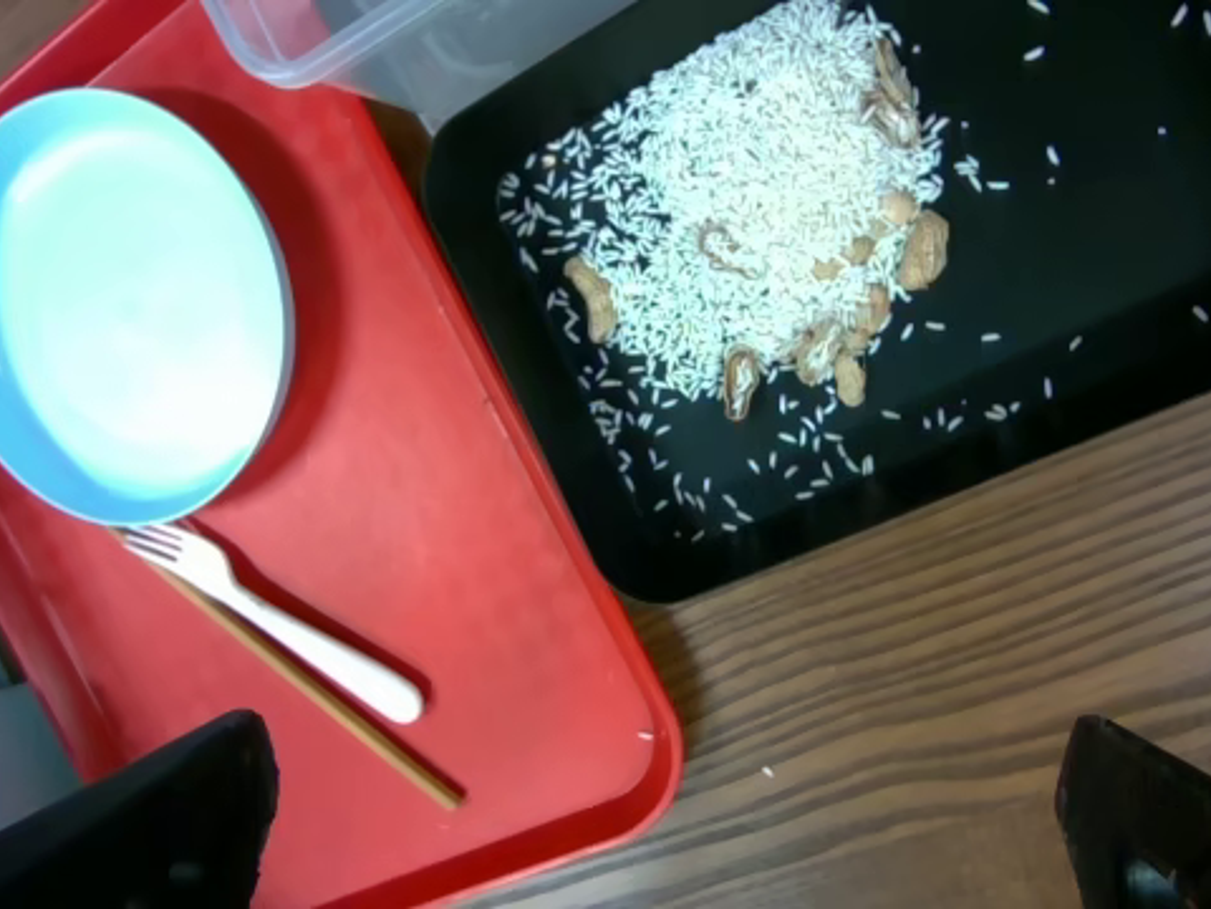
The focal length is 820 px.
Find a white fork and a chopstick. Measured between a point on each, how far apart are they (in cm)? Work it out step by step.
White fork: at (172, 546), depth ≈ 37.7 cm
Chopstick: at (266, 652), depth ≈ 37.5 cm
Gap in the image plane ≈ 6.6 cm
Depth gap = 37.7 − 37.5 = 0.2 cm
Total distance = √(gap in the image plane² + depth gap²) = √(6.6² + 0.2²) = 6.6 cm
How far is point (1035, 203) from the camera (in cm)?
27.8
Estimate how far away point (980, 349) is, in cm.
28.9
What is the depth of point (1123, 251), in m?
0.274
